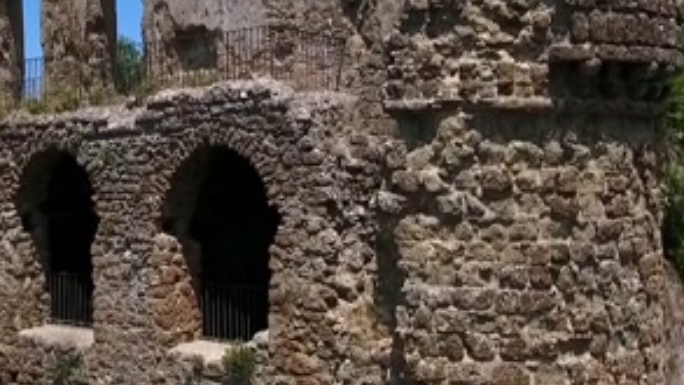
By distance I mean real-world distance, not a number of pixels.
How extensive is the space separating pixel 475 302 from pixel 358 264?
2.62m

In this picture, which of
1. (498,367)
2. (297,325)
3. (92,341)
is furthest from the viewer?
(92,341)

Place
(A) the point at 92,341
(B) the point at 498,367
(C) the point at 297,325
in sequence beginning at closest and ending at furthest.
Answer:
(B) the point at 498,367, (C) the point at 297,325, (A) the point at 92,341

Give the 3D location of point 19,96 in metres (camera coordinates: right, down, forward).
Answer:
(-4.01, -1.19, 15.32)

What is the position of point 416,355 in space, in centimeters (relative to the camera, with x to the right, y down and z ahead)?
(48, 107, 819)

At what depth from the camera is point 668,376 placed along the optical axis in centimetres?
1056

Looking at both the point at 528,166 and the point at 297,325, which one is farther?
the point at 297,325

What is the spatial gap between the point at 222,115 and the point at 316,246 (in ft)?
5.34

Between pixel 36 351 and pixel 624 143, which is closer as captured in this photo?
pixel 624 143

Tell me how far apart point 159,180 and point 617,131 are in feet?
16.9

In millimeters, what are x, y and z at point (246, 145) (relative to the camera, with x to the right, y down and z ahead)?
(-867, -422, 11231)

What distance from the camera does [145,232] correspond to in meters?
12.2

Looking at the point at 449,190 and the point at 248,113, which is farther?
the point at 248,113

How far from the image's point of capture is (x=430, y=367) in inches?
319

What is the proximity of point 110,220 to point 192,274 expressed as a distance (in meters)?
1.06

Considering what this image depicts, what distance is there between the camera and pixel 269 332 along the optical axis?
11066mm

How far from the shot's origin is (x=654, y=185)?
8939mm

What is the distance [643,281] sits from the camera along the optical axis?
8.62 m

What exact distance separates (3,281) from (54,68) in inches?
152

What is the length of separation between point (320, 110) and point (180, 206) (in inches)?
86.6

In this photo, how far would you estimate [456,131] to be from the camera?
26.7ft

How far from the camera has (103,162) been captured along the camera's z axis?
12.7 metres

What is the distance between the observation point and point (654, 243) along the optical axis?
8.86 meters
